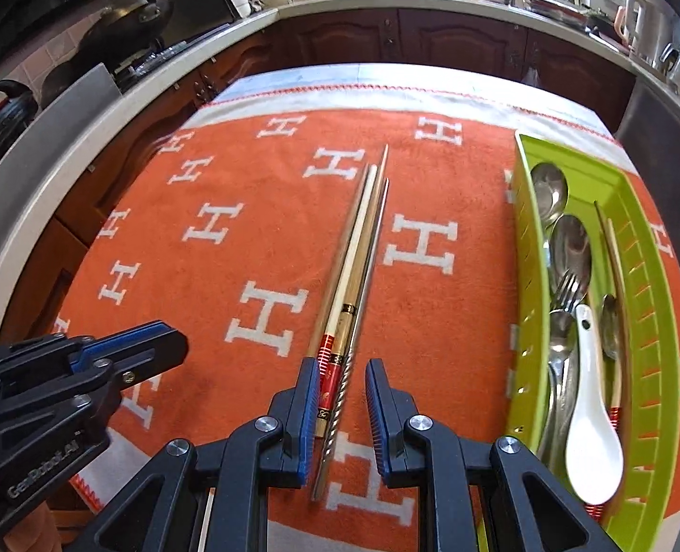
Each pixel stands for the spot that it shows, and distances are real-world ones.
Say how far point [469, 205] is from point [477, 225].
20 mm
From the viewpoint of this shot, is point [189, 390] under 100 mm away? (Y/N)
N
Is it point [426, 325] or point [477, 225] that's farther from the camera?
Point [477, 225]
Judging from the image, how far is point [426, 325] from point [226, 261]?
150 mm
